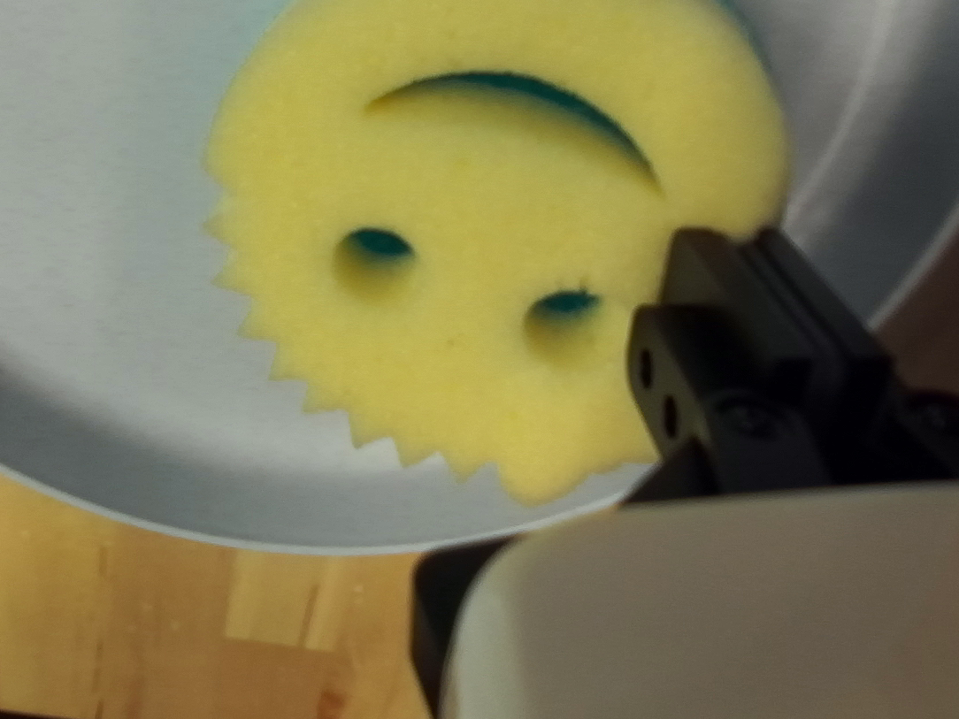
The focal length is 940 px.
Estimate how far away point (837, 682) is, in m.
0.064
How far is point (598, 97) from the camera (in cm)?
14.3
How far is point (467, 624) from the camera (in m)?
0.075
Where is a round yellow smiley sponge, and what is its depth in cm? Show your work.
Pixel: (498, 112)
Edges: (247, 61), (661, 271)
Span in pixels = √((661 - 247)² + (271 - 61)²) = 464 px
Actual span ≈ 7.6 cm
Distance from the camera = focal length · actual span / span in pixels = 940 · 7.6 / 464 = 15.4 cm
